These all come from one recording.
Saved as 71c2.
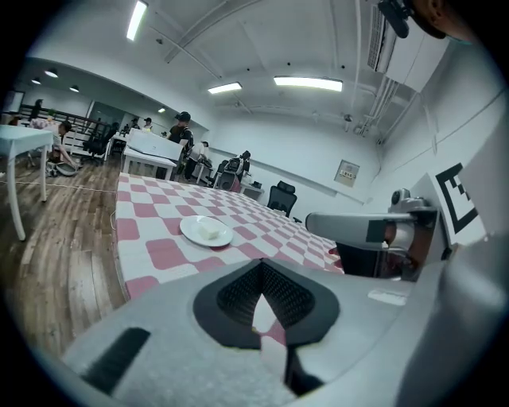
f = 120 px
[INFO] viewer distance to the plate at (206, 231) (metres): 0.30
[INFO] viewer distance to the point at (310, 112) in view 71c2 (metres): 2.51
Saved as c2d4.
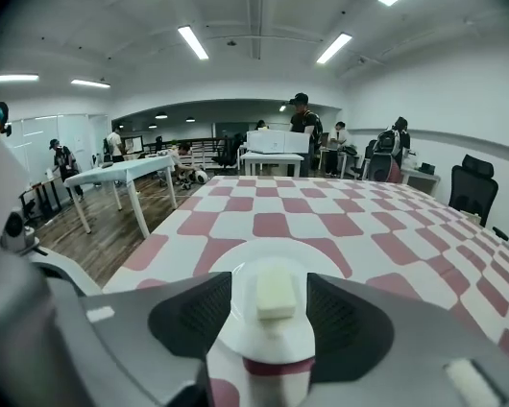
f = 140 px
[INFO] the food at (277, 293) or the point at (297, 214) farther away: point at (297, 214)
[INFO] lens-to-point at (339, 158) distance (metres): 3.80
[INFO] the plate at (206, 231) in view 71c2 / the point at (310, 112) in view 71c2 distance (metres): 3.53
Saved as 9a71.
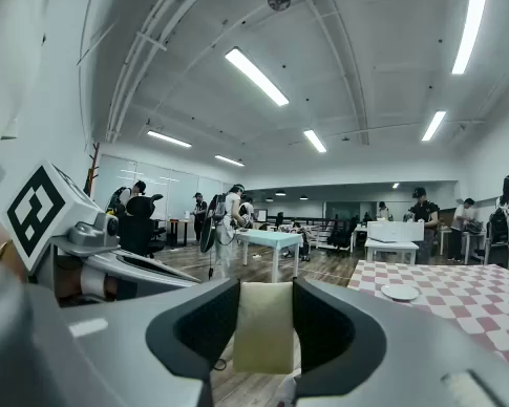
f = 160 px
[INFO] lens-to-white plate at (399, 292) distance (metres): 0.42
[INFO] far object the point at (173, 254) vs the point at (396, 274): point at (173, 254)
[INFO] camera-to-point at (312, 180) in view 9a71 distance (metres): 5.14
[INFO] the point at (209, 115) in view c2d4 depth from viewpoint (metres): 4.59
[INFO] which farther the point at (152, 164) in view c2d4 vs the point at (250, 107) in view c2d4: point at (250, 107) in view c2d4
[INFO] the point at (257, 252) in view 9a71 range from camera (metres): 4.27
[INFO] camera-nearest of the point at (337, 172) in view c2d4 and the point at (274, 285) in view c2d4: point at (274, 285) in view c2d4
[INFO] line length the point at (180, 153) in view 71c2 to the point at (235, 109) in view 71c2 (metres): 3.48
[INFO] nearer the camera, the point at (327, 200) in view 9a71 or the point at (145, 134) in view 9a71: point at (145, 134) in view 9a71
